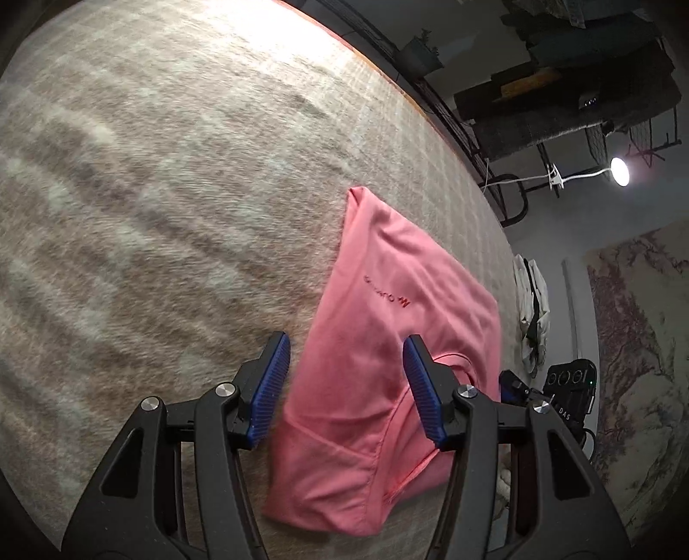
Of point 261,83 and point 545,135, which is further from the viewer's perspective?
point 545,135

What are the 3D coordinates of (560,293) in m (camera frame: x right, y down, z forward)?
(1.134, 0.106, 1.054)

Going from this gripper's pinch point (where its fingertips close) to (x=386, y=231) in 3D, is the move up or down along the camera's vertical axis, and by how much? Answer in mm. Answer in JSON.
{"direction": "up", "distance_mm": 67}

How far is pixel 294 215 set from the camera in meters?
0.17

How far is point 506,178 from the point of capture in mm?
1198

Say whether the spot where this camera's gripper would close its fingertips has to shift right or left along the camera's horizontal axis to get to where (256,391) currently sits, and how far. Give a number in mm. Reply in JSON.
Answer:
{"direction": "left", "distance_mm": 29}

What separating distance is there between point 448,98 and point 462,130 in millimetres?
281

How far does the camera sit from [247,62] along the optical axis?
0.16 m

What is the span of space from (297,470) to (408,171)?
0.29 meters

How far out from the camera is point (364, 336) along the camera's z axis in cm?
15.7

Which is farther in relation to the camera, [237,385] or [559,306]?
[559,306]

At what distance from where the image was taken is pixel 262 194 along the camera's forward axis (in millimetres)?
152

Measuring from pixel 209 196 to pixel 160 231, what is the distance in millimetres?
35

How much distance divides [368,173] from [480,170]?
1066 millimetres

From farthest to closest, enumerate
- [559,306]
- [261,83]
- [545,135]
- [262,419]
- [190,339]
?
[559,306]
[545,135]
[261,83]
[190,339]
[262,419]

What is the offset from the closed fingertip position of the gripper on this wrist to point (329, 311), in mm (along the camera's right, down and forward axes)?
(-9, -13, 21)

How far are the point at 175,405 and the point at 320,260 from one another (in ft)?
0.40

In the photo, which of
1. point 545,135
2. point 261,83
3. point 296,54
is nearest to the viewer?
point 261,83

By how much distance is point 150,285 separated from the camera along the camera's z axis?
0.332 ft

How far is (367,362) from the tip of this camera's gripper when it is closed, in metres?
0.03

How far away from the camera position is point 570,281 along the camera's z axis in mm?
1027

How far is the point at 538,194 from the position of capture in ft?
4.56

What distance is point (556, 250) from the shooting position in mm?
1163

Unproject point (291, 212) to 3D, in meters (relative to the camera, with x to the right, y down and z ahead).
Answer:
(-0.034, -0.039, 0.164)

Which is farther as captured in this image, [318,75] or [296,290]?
[318,75]

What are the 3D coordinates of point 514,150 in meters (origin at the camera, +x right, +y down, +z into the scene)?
(0.557, -0.404, 0.670)

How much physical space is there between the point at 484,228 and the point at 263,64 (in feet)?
1.42
